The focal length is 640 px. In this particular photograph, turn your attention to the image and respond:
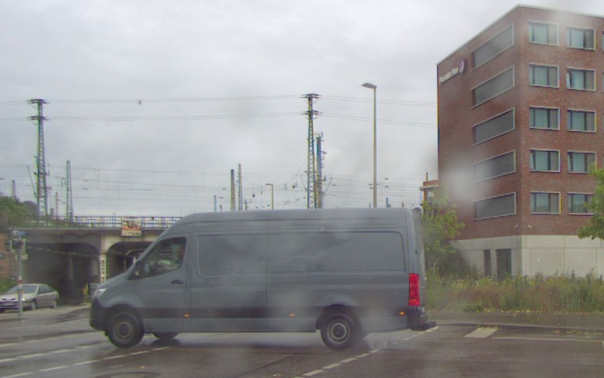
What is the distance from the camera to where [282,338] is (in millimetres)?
12052

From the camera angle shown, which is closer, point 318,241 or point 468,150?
point 318,241

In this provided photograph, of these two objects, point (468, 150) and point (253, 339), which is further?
point (468, 150)

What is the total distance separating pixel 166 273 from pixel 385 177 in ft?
29.6

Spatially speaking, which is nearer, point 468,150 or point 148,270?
point 148,270

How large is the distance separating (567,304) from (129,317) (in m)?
12.5

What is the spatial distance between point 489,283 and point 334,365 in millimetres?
11108

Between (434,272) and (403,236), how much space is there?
0.87 m

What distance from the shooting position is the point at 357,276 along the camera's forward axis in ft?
38.8

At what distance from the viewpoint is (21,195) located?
5618cm

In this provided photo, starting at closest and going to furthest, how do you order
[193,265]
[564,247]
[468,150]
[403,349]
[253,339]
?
[403,349] < [253,339] < [193,265] < [564,247] < [468,150]

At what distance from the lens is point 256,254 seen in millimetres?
12337

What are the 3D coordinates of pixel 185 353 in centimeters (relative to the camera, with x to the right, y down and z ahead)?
(-222, 303, 1236)

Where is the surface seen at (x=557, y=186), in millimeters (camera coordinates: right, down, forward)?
(18979, -289, 45651)

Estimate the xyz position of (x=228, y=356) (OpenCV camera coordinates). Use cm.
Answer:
(-140, 310, 1224)

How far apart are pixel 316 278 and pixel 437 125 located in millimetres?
49650

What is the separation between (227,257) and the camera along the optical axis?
12457 millimetres

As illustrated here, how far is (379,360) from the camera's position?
1132 centimetres

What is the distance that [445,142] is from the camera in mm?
57550

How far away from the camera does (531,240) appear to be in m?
44.8

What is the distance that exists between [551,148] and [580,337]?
3052 cm

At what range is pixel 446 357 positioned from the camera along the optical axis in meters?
11.2

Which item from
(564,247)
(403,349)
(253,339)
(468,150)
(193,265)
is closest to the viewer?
(403,349)
